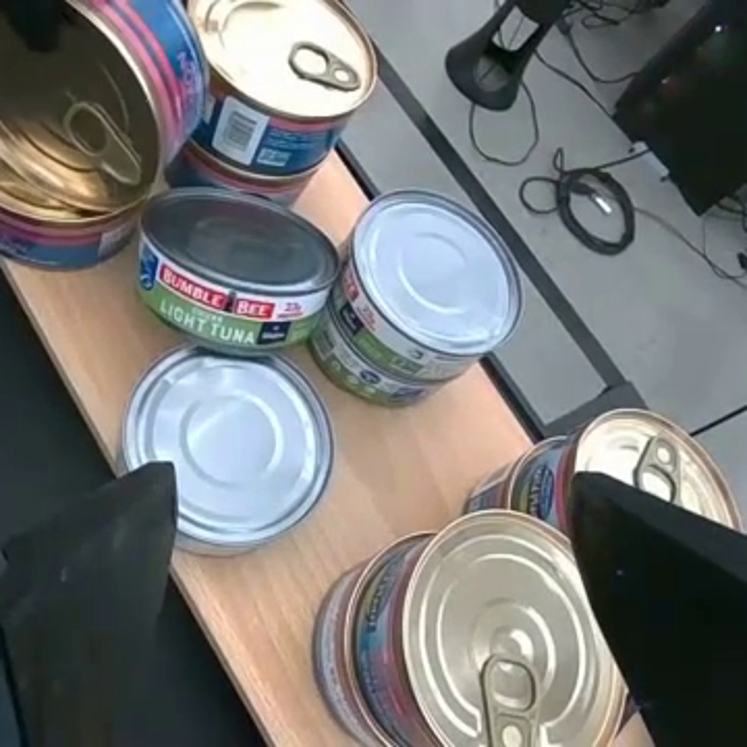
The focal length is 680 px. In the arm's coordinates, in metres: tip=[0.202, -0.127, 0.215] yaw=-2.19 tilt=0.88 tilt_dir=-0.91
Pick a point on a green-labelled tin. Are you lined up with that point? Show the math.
Green-labelled tin: at (237, 262)
Going straight down, the gripper lands at: (198, 623)
Gap right in the picture ≈ -0.006 m (as if seen from straight overhead; perspective puts the point's pixel right of the landing spot)
Gap up in the picture ≈ 0.129 m
Picture right, in the arm's axes = (cos(yaw), sin(yaw)) = (cos(-2.19), sin(-2.19)) = (-0.580, -0.814)
Picture up, in the arm's axes = (-sin(yaw), cos(yaw)) = (0.814, -0.580)
Move = gap right × picture right + gap up × picture up = -0.006 × (-0.580, -0.814) + 0.129 × (0.814, -0.580) = (0.108, -0.070) m
Goal = tip + move = (0.202, -0.127) + (0.108, -0.070) = (0.310, -0.197) m
Distance to move = √(0.108² + (-0.070)²) = 0.129 m
Lined up (within 0.02 m)? 0.129 ≥ 0.02, so no
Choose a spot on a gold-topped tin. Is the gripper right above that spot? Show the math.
Gold-topped tin: at (34, 208)
Going straight down, the gripper lands at: (198, 623)
Gap right in the picture ≈ -0.085 m
Gap up in the picture ≈ 0.146 m
Picture right, in the arm's axes = (cos(yaw), sin(yaw)) = (cos(-2.19), sin(-2.19)) = (-0.580, -0.814)
Picture up, in the arm's axes = (-sin(yaw), cos(yaw)) = (0.814, -0.580)
Move = gap right × picture right + gap up × picture up = -0.085 × (-0.580, -0.814) + 0.146 × (0.814, -0.580) = (0.168, -0.015) m
Goal = tip + move = (0.202, -0.127) + (0.168, -0.015) = (0.370, -0.142) m
Distance to move = √(0.168² + (-0.015)²) = 0.169 m
Lined up (within 0.02 m)? 0.169 ≥ 0.02, so no
